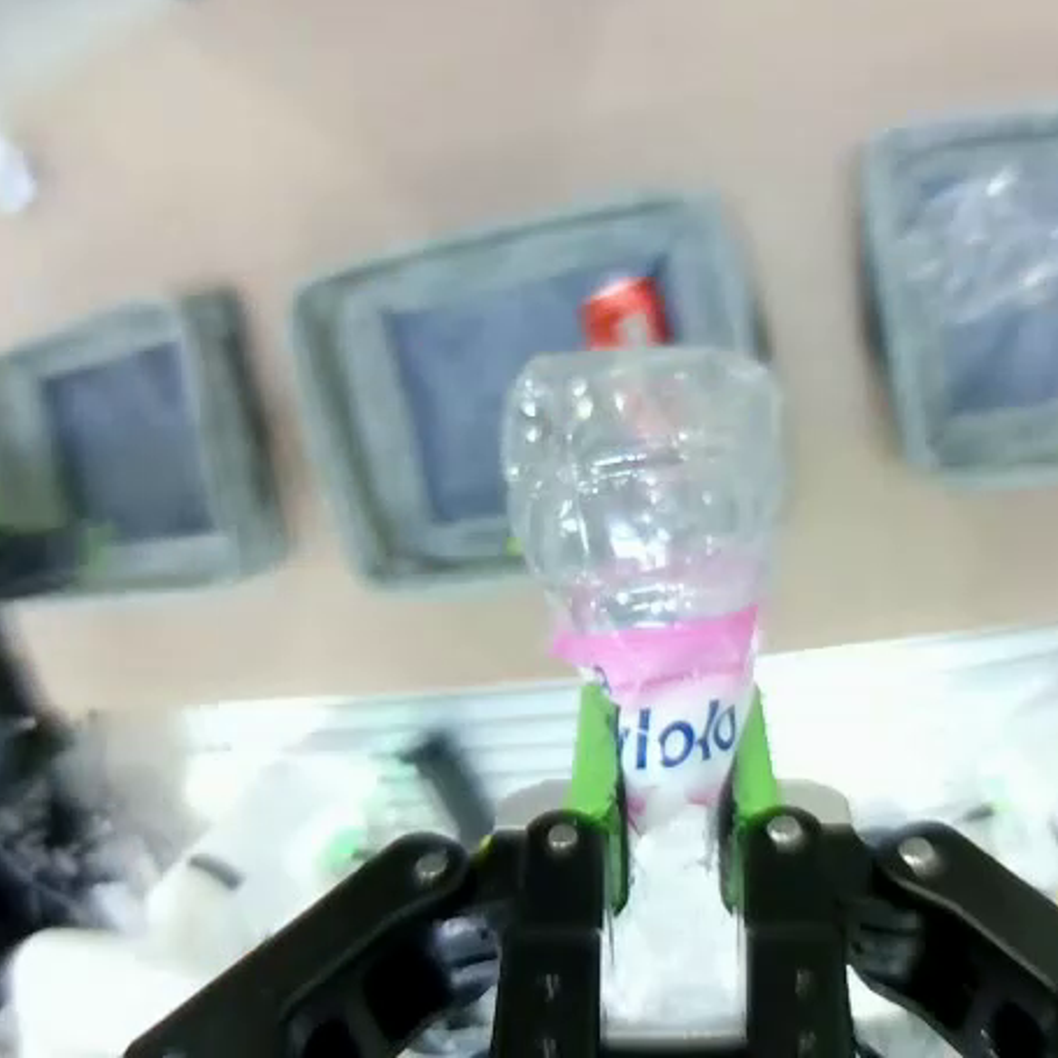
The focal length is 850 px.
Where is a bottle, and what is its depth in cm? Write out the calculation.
Pixel: (642, 452)
Edge pixels: (636, 350), (663, 817)
Apparent size = sqrt((663 - 636)^2 + (817 - 350)^2) = 468 px
Actual size: about 6.9 cm
Depth = focal length * actual size / apparent size = 850 * 6.9 / 468 = 12.5 cm
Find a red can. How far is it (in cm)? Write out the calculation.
Pixel: (622, 312)
Edge pixels: (585, 319), (663, 306)
Apparent size = sqrt((663 - 585)^2 + (319 - 306)^2) = 79 px
Actual size: about 5.0 cm
Depth = focal length * actual size / apparent size = 850 * 5.0 / 79 = 53.8 cm
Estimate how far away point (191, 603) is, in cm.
68.0
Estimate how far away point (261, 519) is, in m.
0.604
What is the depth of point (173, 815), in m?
1.918
